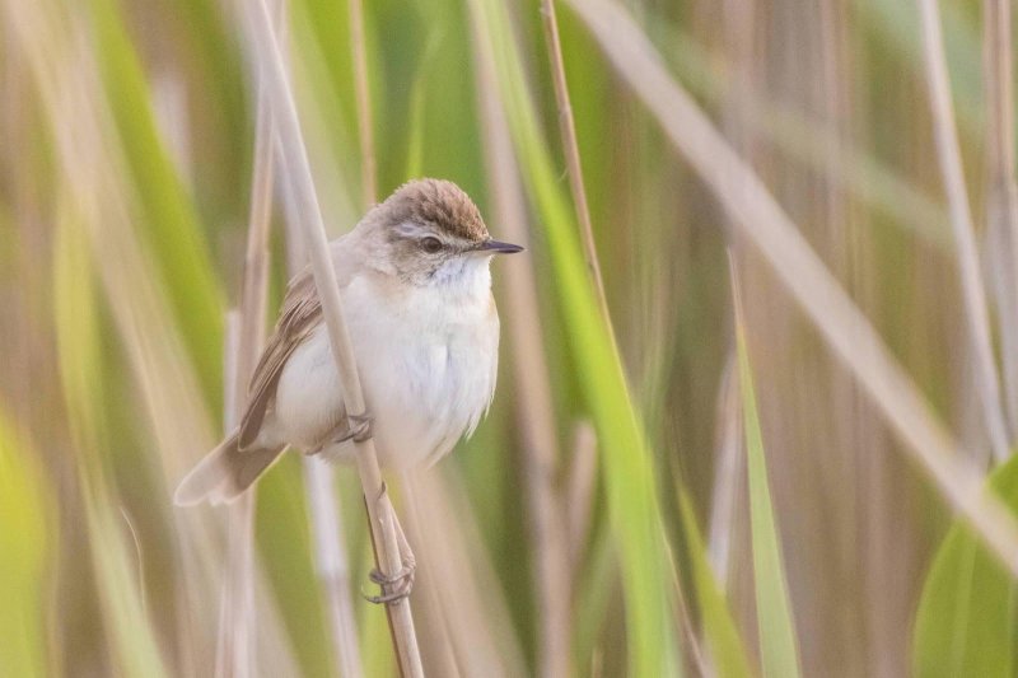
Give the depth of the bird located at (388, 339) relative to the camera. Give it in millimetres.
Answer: 393 mm
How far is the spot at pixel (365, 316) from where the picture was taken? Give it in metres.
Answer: 0.395 m
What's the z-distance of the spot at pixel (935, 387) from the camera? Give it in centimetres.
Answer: 43.1 cm
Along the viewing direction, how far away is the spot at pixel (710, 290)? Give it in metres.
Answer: 0.431 m
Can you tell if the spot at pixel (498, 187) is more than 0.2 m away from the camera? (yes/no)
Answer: Yes
